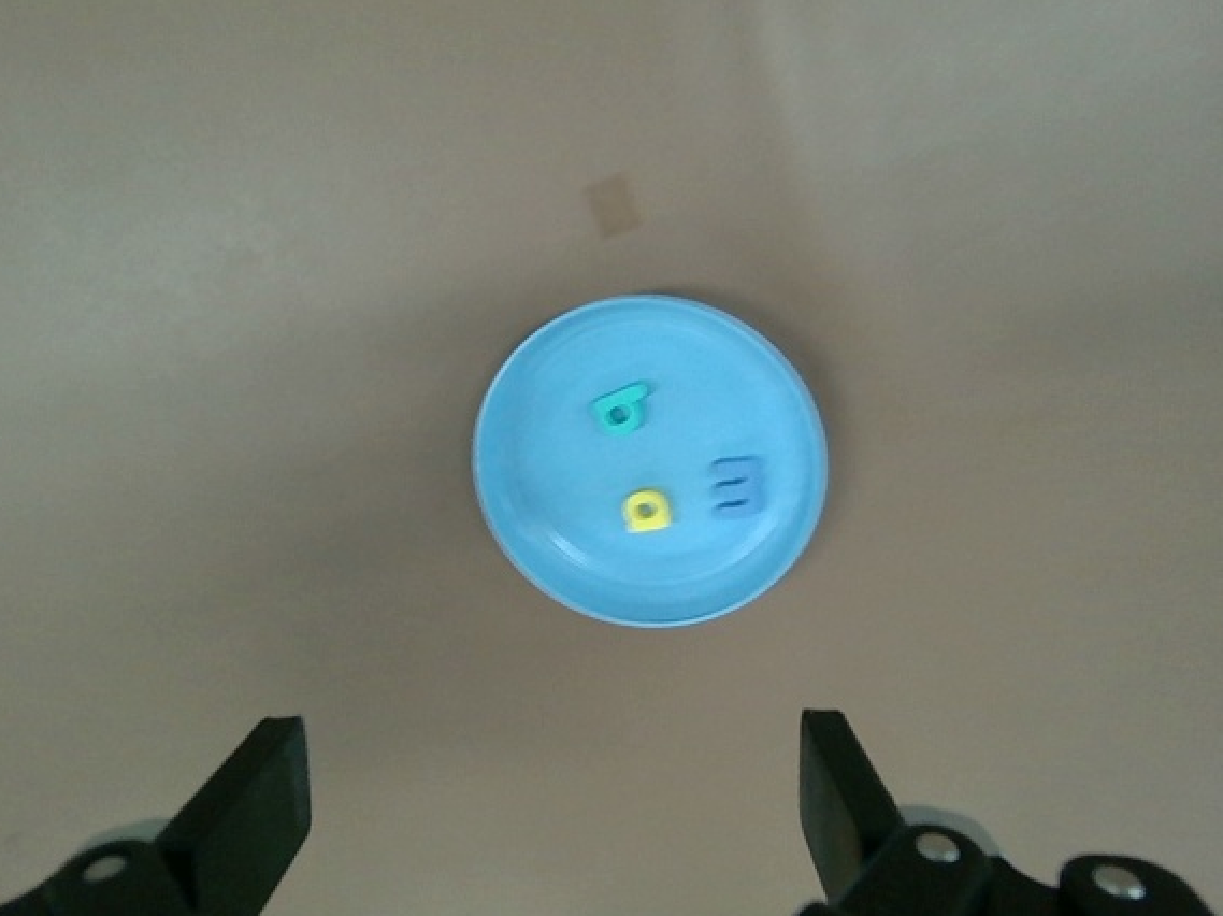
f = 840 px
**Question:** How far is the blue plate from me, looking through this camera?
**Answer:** About 489 millimetres.

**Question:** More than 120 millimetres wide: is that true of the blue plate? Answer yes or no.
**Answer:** Yes.

